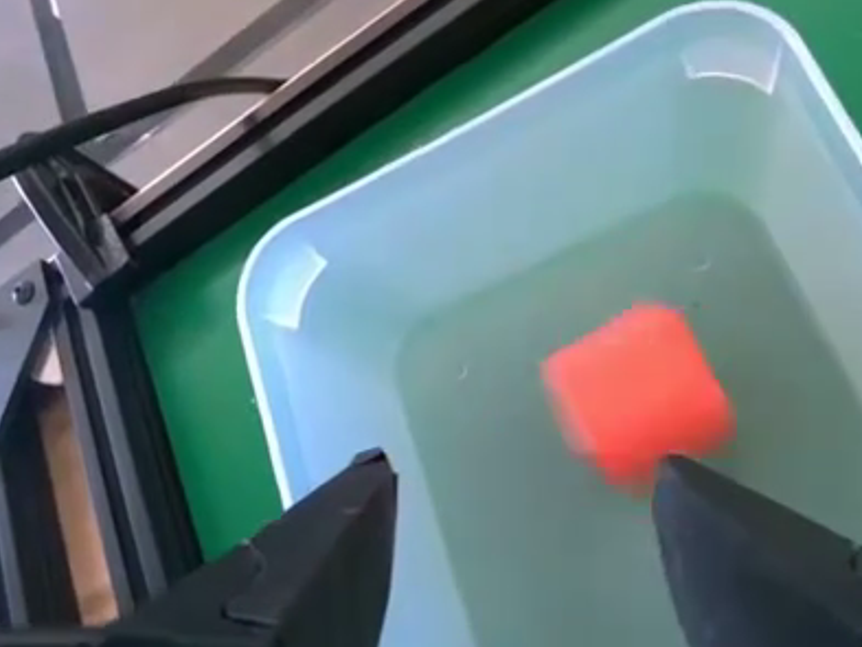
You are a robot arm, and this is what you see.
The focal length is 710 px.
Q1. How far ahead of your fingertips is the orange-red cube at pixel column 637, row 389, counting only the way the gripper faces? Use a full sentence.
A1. Counting only the direction the gripper points, the orange-red cube at pixel column 637, row 389 is ahead of the jaw tips by 0.052 metres.

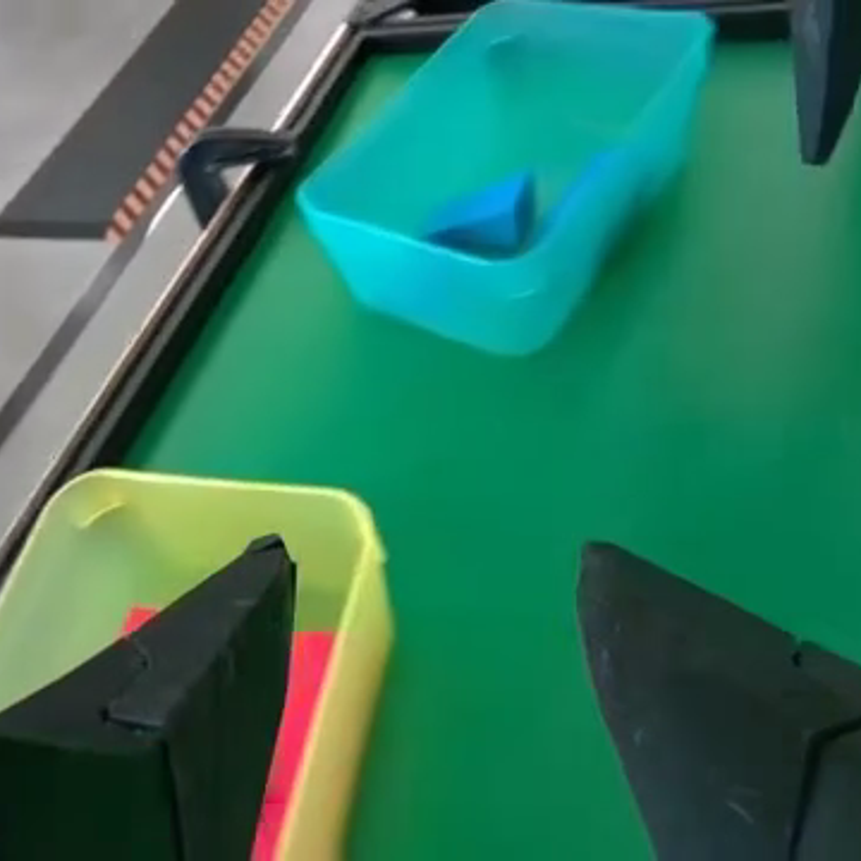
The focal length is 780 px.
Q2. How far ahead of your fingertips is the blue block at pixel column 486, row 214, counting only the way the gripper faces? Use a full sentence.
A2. Counting only the direction the gripper points, the blue block at pixel column 486, row 214 is ahead of the jaw tips by 0.295 metres.

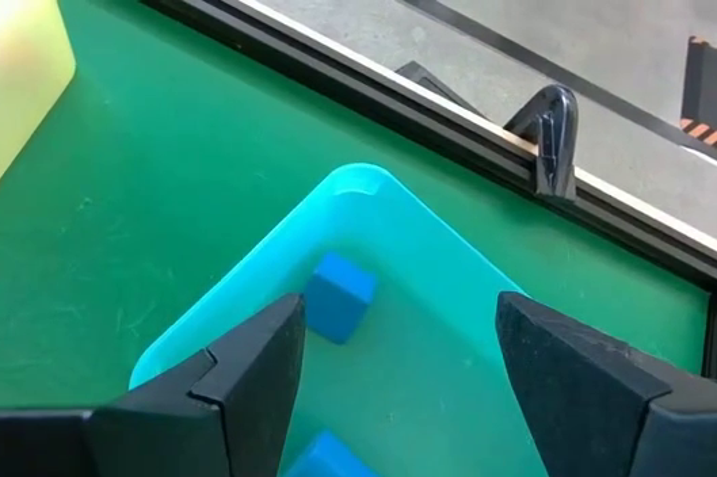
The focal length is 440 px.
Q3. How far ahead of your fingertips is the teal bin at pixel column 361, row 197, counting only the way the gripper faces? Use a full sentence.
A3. Counting only the direction the gripper points, the teal bin at pixel column 361, row 197 is ahead of the jaw tips by 0.093 metres.

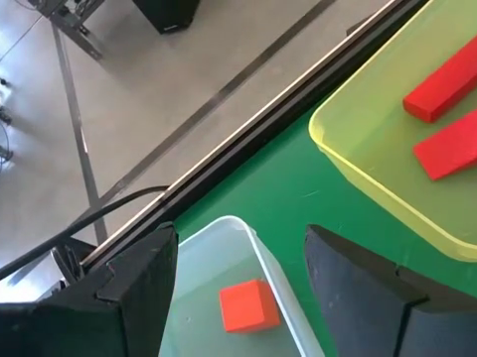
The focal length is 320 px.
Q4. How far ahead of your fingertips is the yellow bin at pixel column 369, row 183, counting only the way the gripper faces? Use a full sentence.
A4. Counting only the direction the gripper points, the yellow bin at pixel column 369, row 183 is ahead of the jaw tips by 0.080 metres.

